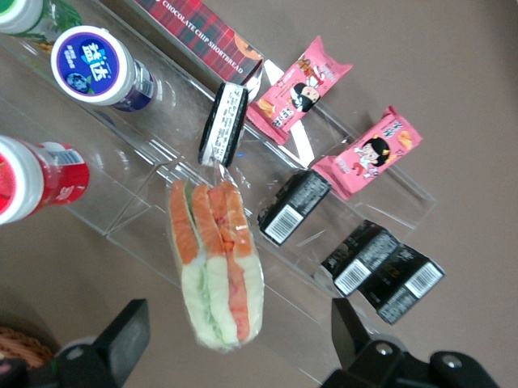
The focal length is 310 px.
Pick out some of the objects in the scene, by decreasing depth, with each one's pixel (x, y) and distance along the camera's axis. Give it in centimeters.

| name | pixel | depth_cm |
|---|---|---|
| clear plastic tray | [132, 157] | 39.8 |
| brown wicker basket | [13, 343] | 36.3 |
| pink snack package | [392, 138] | 35.6 |
| pink snack package | [307, 81] | 34.1 |
| black small box | [408, 275] | 29.9 |
| black small box | [370, 244] | 29.0 |
| red plaid cookie box | [192, 23] | 28.3 |
| black small box | [305, 189] | 27.9 |
| white and red bottle | [33, 178] | 18.3 |
| wrapped sandwich | [218, 263] | 16.5 |

